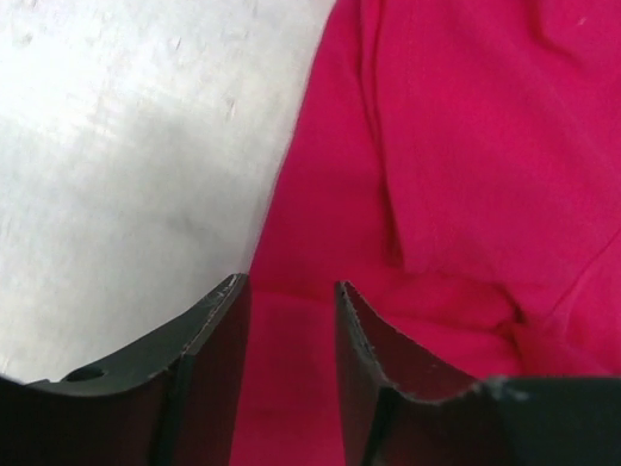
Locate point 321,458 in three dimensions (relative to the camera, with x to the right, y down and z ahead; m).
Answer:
(0.005, 0.094, 0.195)

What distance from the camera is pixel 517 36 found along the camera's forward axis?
19.2cm

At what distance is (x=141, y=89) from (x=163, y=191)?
0.04 metres

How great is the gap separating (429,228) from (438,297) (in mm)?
33

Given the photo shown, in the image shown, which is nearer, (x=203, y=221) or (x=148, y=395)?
(x=148, y=395)

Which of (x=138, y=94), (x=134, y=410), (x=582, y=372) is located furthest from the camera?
(x=582, y=372)

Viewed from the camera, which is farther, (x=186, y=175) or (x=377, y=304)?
(x=377, y=304)

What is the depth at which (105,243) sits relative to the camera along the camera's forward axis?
0.17 metres

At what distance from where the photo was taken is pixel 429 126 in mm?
184

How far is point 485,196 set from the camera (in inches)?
7.56

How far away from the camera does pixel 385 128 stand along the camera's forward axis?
181mm

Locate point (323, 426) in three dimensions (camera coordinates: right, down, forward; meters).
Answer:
(0.005, 0.080, 0.193)

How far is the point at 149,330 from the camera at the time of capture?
0.18 metres

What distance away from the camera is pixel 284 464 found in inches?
7.54

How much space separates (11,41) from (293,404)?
16.5 centimetres

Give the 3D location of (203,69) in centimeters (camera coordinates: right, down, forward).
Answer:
(-3.9, -5.9, 16.9)

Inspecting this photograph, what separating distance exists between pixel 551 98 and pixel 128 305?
0.634ft

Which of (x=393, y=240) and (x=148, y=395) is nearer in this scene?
(x=148, y=395)

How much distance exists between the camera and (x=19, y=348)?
0.16 meters

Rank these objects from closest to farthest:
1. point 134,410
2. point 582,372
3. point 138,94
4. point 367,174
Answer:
1. point 134,410
2. point 138,94
3. point 367,174
4. point 582,372

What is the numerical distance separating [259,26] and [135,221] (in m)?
0.09

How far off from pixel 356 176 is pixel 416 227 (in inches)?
1.22

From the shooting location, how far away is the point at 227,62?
0.17m
